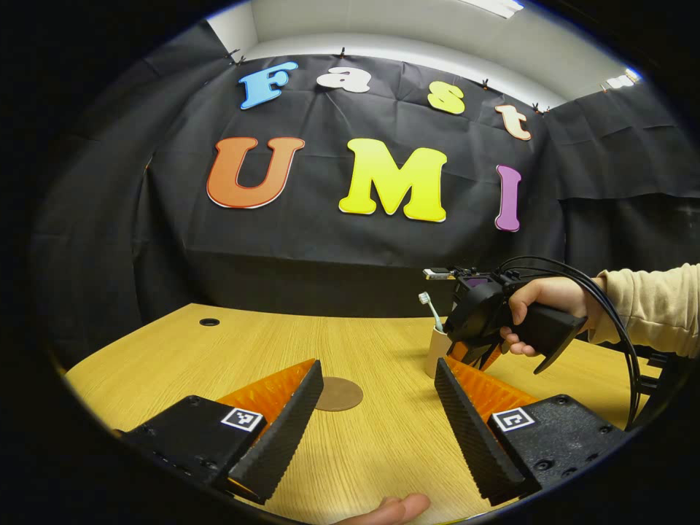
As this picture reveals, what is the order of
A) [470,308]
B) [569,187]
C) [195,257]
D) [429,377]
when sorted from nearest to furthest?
[470,308] < [429,377] < [195,257] < [569,187]

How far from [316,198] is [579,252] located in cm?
102.6

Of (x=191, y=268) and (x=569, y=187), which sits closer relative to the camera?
(x=191, y=268)

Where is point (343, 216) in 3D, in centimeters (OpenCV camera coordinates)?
(-2.0, -14.8, 64.8)

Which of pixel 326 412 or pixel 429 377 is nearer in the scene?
pixel 326 412

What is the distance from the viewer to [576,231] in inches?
24.39

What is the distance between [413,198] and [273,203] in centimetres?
41.6

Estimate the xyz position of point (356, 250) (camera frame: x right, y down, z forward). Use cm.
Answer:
(1.7, -3.8, 65.1)

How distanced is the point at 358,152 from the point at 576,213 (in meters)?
0.948

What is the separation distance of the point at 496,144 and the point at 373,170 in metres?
0.571

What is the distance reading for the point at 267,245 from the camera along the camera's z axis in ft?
1.970

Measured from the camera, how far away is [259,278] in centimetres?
60.3

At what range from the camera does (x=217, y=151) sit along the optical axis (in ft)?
1.854

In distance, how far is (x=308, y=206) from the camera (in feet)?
2.062

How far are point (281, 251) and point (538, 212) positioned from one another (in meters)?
0.968

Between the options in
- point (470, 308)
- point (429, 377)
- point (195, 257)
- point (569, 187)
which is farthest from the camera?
point (569, 187)

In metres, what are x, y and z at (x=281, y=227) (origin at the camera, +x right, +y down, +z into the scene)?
(-0.187, -0.108, 0.611)

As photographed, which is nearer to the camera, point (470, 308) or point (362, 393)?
point (470, 308)

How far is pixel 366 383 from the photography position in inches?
11.90

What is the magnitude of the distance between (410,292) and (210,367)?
1.899 ft

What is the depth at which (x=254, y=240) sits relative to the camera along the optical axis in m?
0.593

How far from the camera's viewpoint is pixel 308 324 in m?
0.567

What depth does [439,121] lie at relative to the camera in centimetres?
69.7
